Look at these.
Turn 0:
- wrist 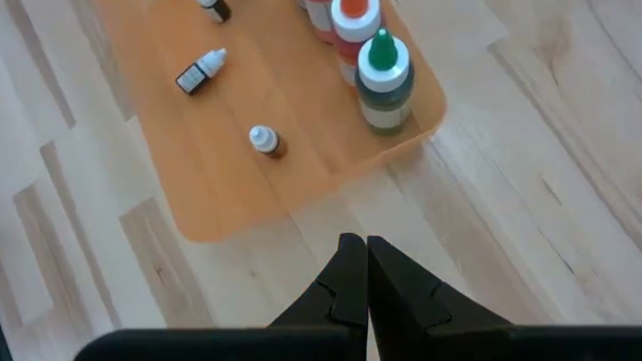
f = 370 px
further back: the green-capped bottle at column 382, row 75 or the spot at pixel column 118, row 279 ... the spot at pixel column 118, row 279
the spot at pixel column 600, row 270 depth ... 9.8 inches
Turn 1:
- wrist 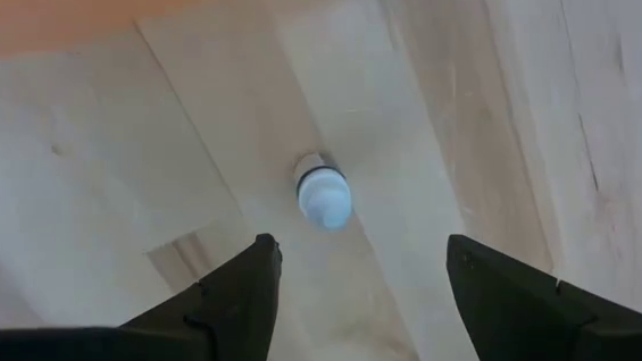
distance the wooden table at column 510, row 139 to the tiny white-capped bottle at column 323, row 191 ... 3.6 inches
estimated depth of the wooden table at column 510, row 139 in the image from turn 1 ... 6.4 inches
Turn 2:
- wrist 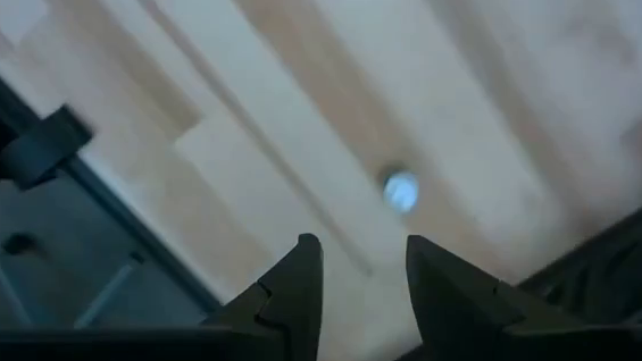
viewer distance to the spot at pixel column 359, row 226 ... 10.2 inches
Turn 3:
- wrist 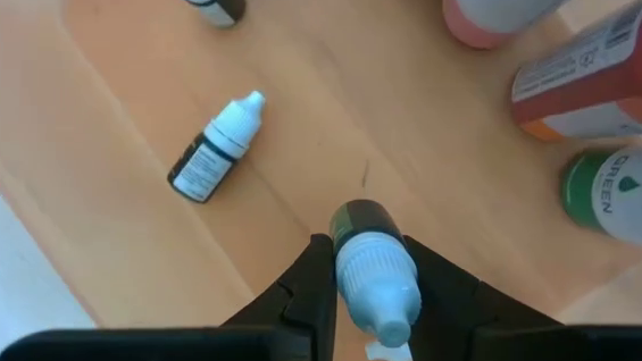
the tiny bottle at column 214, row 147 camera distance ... 5.5 inches
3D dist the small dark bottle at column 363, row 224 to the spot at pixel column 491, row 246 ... 3.3 inches
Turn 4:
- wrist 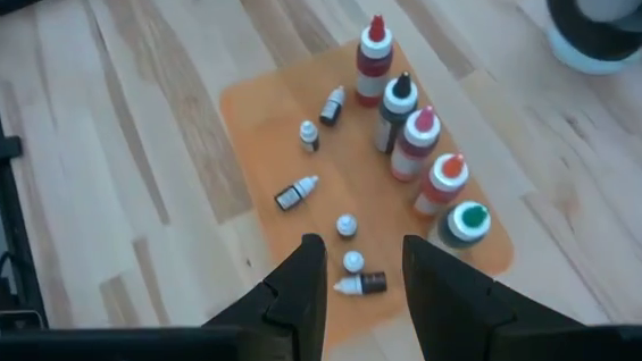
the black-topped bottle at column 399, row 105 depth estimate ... 12.2 inches
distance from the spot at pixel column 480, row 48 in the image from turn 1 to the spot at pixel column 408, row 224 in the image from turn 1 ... 3.2 inches
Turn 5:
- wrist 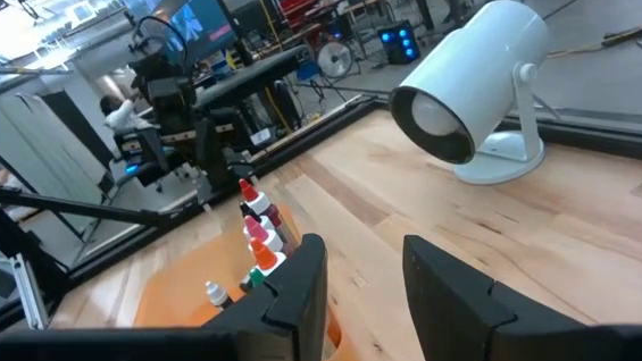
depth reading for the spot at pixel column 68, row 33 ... 178.6 inches
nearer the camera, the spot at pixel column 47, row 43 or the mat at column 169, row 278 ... the mat at column 169, row 278
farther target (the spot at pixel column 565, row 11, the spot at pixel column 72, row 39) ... the spot at pixel column 72, row 39
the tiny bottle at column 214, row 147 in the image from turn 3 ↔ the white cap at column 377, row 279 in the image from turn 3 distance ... 3.5 inches
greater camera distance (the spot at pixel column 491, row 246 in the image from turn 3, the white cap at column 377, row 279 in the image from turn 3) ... the spot at pixel column 491, row 246 in the image from turn 3
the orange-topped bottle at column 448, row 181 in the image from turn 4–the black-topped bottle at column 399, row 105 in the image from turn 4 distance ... 3.0 inches
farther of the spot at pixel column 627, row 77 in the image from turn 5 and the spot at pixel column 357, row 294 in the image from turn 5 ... the spot at pixel column 627, row 77 in the image from turn 5
